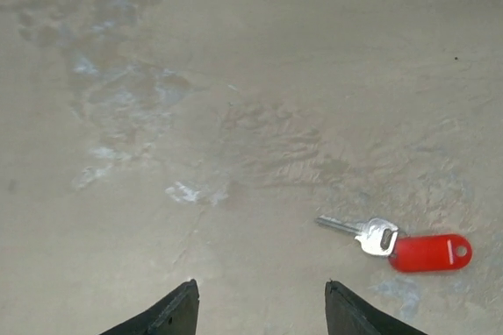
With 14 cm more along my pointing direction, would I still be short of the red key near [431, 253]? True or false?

False

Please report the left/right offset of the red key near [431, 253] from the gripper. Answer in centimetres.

right: 10.2

